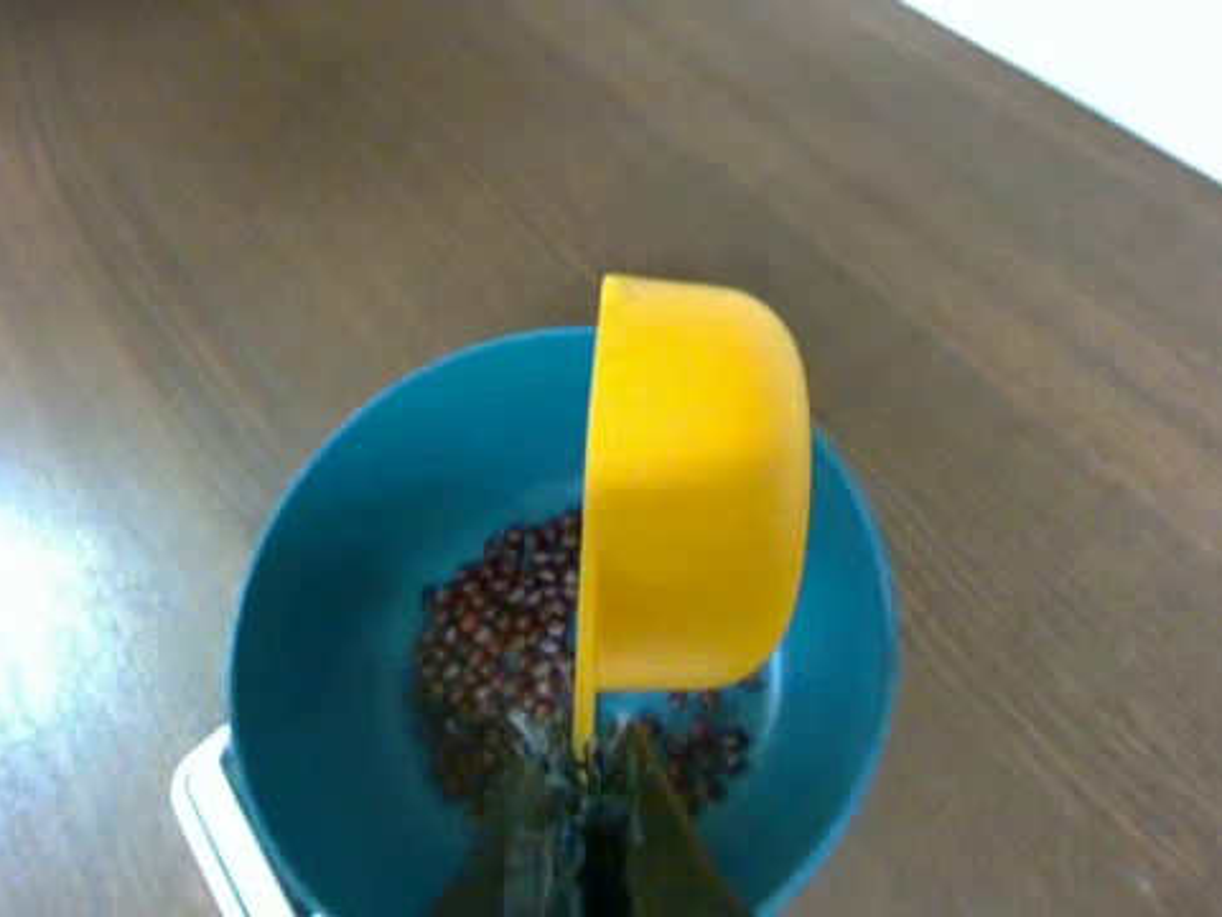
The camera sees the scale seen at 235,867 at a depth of 272 millimetres.
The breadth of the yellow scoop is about 29 millimetres.
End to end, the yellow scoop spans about 57 millimetres.
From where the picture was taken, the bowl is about 269 millimetres away.
